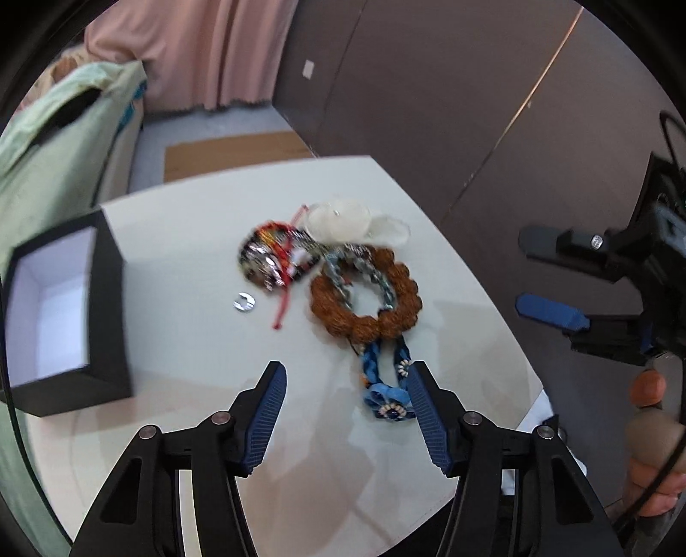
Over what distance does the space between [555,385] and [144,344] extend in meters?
0.748

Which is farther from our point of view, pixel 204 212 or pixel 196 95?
pixel 196 95

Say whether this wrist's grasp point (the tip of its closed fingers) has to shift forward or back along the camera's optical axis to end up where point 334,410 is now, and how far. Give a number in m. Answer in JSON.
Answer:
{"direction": "forward", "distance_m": 0.027}

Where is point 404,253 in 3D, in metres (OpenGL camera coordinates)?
(0.057, 0.043, -0.246)

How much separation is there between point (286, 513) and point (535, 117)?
0.702m

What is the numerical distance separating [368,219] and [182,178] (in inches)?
38.24

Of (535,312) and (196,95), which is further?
(196,95)

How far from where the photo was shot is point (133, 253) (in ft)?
0.543

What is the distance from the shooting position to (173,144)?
907 millimetres

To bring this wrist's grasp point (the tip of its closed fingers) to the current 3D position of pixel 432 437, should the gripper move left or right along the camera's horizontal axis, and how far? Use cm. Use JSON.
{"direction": "right", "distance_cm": 2.8}

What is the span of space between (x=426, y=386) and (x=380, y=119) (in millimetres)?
875

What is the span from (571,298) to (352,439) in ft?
1.805

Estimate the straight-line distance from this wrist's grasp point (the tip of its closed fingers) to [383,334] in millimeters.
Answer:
49

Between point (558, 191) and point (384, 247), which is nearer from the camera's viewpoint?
point (384, 247)

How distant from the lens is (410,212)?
283 mm

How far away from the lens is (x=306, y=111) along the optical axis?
1.041 meters

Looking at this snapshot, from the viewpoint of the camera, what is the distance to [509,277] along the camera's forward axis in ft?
1.767

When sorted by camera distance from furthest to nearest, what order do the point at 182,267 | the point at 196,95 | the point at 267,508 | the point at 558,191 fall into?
the point at 196,95 → the point at 558,191 → the point at 182,267 → the point at 267,508

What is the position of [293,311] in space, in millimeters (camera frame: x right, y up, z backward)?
(-37, -10, -185)

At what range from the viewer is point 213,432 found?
0.064 metres

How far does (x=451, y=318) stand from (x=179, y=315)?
219mm

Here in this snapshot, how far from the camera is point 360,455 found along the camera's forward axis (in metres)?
0.145

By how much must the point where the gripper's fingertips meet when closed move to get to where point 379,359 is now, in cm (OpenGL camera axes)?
(2.5, -0.9, -5.4)

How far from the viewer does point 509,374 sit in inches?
8.14

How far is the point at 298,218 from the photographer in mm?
233

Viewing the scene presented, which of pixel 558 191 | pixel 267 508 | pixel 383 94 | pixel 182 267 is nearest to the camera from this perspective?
pixel 267 508

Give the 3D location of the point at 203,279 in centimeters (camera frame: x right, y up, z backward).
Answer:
(-10.5, 1.4, -17.6)
